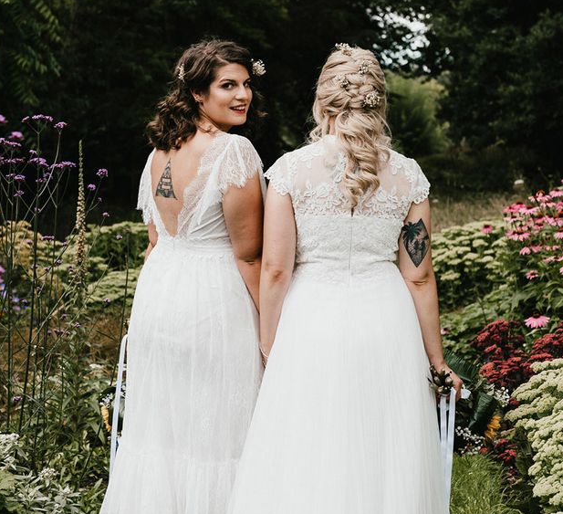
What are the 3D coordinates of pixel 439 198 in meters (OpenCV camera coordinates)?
(3.44, -1.27, 17.47)

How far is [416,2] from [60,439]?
942 inches

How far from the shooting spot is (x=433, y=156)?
92.8 ft

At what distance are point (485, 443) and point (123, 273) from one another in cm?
477

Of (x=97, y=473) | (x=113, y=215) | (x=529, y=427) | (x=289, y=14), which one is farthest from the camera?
(x=289, y=14)

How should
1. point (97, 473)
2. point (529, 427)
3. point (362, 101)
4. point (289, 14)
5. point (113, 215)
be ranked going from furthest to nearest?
1. point (289, 14)
2. point (113, 215)
3. point (97, 473)
4. point (529, 427)
5. point (362, 101)

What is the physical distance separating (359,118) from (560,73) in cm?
1518

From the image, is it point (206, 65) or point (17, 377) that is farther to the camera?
point (17, 377)

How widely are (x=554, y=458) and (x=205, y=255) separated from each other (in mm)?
1675

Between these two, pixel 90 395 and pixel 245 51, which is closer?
pixel 245 51

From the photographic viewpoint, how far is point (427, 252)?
3.33 meters

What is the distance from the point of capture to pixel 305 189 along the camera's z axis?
317cm

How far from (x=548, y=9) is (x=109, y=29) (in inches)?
384

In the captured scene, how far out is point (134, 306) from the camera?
11.9ft

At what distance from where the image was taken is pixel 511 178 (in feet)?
66.4

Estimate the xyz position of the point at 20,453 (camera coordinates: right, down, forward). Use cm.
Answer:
(-127, 95, 389)

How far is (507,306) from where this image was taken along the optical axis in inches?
265

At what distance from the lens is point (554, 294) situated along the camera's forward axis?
6.31 metres

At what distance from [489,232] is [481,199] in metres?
8.57

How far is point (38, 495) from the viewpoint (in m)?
3.58

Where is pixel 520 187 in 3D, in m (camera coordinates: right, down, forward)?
(4.19, -1.22, 14.08)

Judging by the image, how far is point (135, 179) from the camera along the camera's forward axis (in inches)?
785
